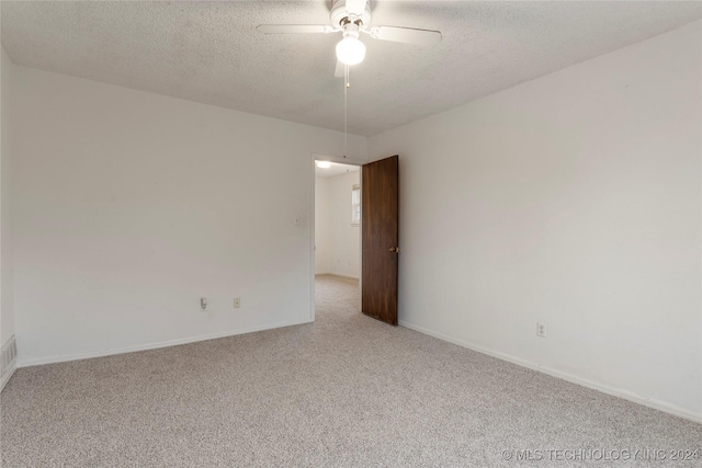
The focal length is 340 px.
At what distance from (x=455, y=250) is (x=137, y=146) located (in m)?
3.33

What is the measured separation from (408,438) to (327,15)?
8.34 ft

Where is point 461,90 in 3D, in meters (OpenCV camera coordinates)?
(1.02, -1.33, 3.12)

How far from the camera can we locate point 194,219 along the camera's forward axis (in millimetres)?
3498

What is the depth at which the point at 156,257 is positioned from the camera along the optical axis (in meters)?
3.30

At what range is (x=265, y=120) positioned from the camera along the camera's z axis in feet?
12.9

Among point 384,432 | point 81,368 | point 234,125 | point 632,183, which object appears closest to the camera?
point 384,432

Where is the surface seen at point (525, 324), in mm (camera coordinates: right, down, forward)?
(1532, 797, 2939)

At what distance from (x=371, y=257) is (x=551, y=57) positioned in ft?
9.37

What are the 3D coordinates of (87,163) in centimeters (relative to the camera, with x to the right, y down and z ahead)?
(-235, -63, 300)

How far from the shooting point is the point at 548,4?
1933mm

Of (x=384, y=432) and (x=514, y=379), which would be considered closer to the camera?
(x=384, y=432)

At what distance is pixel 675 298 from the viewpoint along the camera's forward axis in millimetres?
2160

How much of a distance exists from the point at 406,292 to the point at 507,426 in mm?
2232

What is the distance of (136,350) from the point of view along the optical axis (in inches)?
126

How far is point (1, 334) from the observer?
8.05 ft

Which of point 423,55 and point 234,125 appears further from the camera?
point 234,125

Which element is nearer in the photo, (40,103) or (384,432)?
(384,432)

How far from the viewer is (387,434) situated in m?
1.91

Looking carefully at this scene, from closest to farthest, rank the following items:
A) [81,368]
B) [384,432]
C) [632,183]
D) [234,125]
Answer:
1. [384,432]
2. [632,183]
3. [81,368]
4. [234,125]

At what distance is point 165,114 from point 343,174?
5.30 meters

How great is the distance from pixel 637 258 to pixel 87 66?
14.4 feet

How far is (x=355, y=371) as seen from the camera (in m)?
2.79
